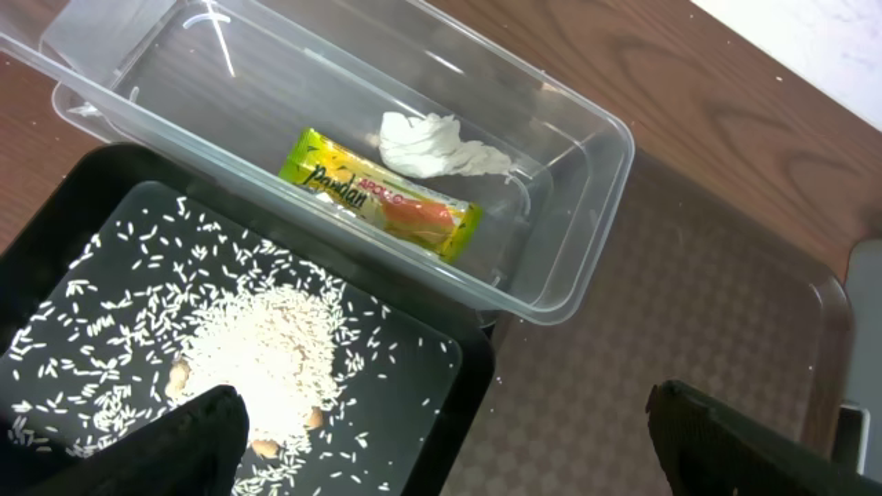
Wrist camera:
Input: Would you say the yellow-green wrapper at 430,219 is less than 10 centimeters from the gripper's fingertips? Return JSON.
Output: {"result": false}
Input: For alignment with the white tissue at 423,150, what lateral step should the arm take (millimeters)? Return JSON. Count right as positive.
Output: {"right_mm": -14}
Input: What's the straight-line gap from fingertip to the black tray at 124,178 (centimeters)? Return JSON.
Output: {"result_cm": 28.3}
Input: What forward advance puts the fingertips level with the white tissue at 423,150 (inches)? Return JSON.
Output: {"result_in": 9.1}
